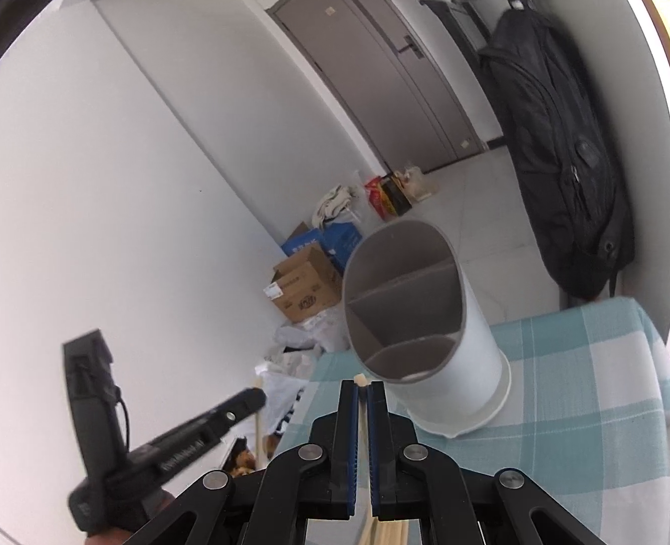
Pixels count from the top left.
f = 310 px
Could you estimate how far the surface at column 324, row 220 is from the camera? Estimated at 1579mm.
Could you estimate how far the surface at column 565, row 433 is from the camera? Estimated at 177mm.
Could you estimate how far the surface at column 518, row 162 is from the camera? Estimated at 350mm.
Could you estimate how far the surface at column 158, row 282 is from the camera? Estimated at 1015mm.
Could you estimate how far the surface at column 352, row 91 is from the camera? Estimated at 2231mm.
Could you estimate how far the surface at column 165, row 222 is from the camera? Estimated at 1089mm.
